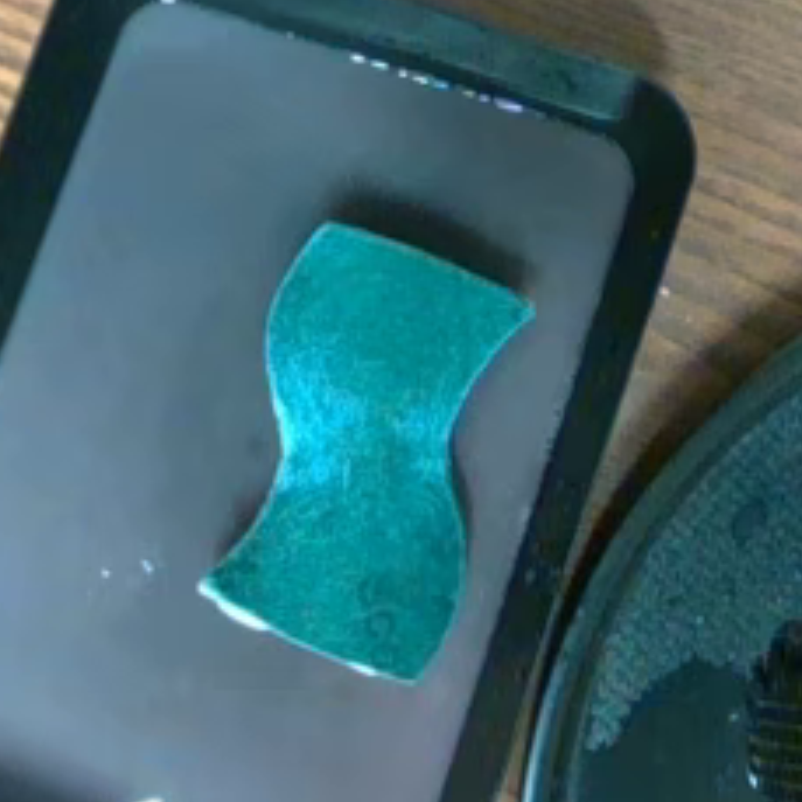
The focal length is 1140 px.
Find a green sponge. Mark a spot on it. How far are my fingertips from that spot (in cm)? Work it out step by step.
Where the fingertips would meet: pixel (309, 678), depth ~ 9.5 cm
Green sponge: pixel (386, 327), depth ~ 32.0 cm
Ahead = object depth - fingertip depth = 32.0 - 9.5 = 22.5 cm
Right of the fingertips ~ 1.9 cm
Down from the fingertips ~ -1.9 cm
Straight-line distance = sqrt(ahead**2 + right**2 + down**2) = sqrt(22.5**2 + 1.9**2 + (-1.9)**2) = 22.7 cm
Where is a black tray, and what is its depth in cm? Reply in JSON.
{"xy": [253, 103], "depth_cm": 36.1}
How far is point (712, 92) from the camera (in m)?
0.36
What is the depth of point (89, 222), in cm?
35.9
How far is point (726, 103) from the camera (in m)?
0.35
